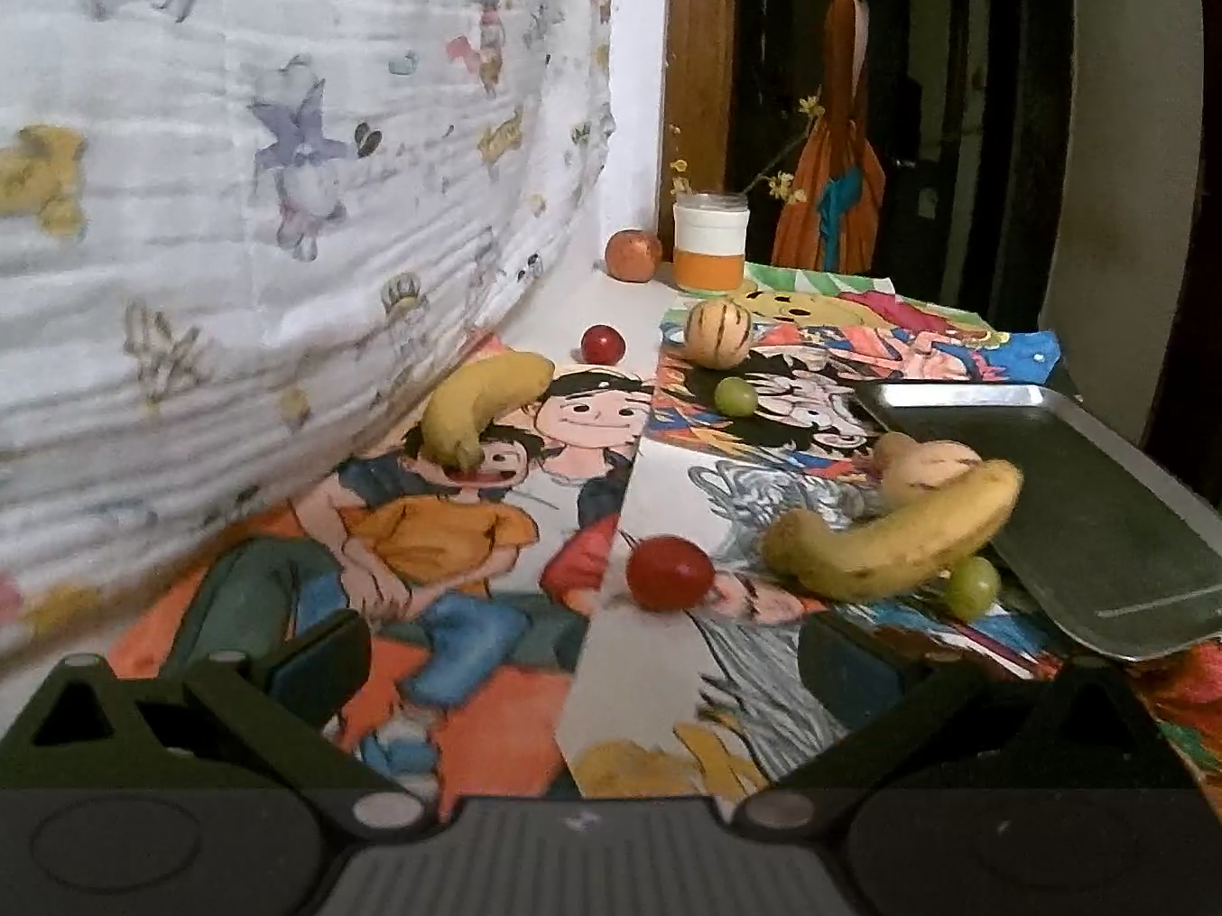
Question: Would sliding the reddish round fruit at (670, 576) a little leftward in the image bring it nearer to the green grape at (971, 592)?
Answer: no

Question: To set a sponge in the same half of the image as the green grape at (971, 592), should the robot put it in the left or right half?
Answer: right

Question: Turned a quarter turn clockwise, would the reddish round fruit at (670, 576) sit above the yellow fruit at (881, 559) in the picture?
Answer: yes

